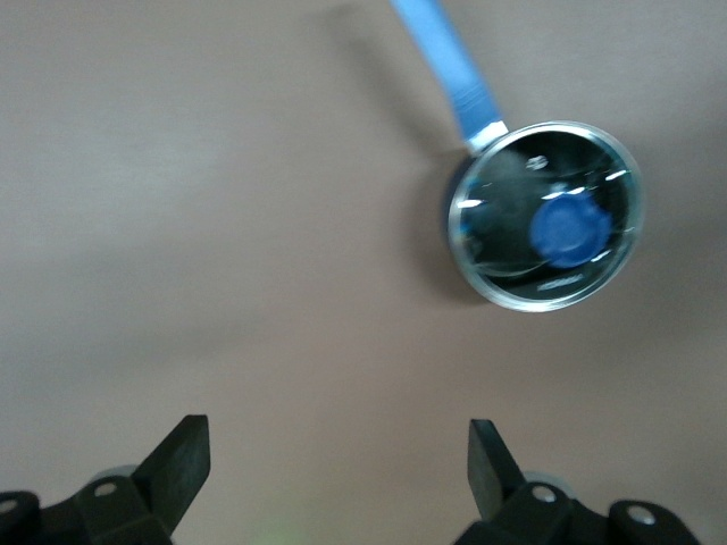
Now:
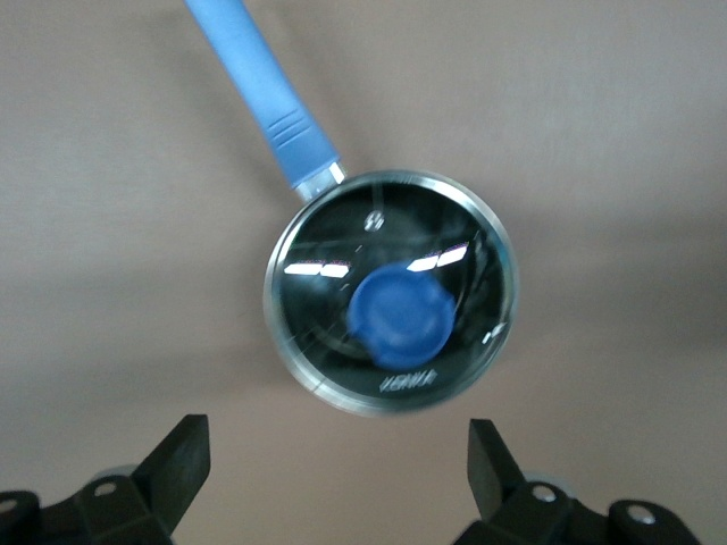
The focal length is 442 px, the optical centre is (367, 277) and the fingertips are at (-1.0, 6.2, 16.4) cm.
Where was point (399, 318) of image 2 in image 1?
[567, 231]
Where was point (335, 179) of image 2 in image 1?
[501, 133]
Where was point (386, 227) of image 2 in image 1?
[546, 166]
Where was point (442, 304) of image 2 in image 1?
[598, 218]
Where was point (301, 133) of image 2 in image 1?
[480, 99]
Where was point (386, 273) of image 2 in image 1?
[558, 198]
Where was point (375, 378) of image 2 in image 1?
[532, 286]
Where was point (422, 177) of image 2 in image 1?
[569, 126]
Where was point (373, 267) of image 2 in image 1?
[541, 197]
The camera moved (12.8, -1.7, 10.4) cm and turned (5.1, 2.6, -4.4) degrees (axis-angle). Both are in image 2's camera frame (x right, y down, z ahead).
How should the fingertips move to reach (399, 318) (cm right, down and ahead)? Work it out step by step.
In image 1: (567, 231)
Lens distortion: small
With the camera's turn undone = (567, 231) rotated by (-5.1, -2.6, 4.4) degrees = (544, 285)
Shift in x = 544 - 399 = 145 px
Pixels from centre = 544 - 367 = 177 px
Depth = (focal length · move right - pixels from centre · move ahead) / shift = (442 · 12.8 - 177 · 10.4) / 145 = (5657.6 - 1840.8) / 145 = 3816.8 / 145 = 26.3 cm
Right of the camera = (x - centre x) · depth / focal length = (399 - 367) · 26.3 / 442 = 1.9 cm
Down from the camera = (y - centre y) · depth / focal length = (318 - 277) · 26.3 / 442 = 2.4 cm
Offset = (right, down, depth) - fingertips = (1.9, 2.4, 26.3) - (-1.0, 6.2, 16.4) = (2.9, -3.8, 9.9) cm
Is that point where the fingertips would close? no
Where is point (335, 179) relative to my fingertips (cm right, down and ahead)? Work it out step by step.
In image 1: (501, 133)
Lens distortion: small
With the camera's turn undone = (501, 133) rotated by (-5.1, -2.6, 4.4) degrees = (485, 186)
Shift in x = 485 - 335 = 150 px
Pixels from centre = 485 - 367 = 118 px
Depth = (focal length · move right - pixels from centre · move ahead) / shift = (442 · 12.8 - 118 · 10.4) / 150 = (5657.6 - 1227.2) / 150 = 4430.4 / 150 = 29.5 cm
Right of the camera = (x - centre x) · depth / focal length = (335 - 367) · 29.5 / 442 = -2.1 cm
Down from the camera = (y - centre y) · depth / focal length = (179 - 277) · 29.5 / 442 = -6.5 cm
Offset = (right, down, depth) - fingertips = (-2.1, -6.5, 29.5) - (-1.0, 6.2, 16.4) = (-1.1, -12.7, 13.1) cm
Is that point where the fingertips would close? no
